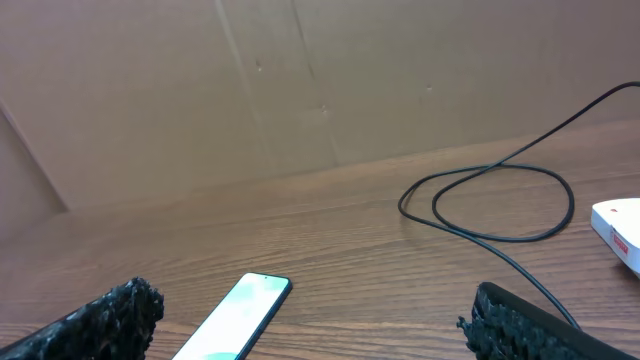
Please give the three-axis offset from the jaws to the phone. left by 9.6 cm; down by 21.6 cm; forward by 16.3 cm
The gripper tips — how far from the white adapter? 35.0 cm
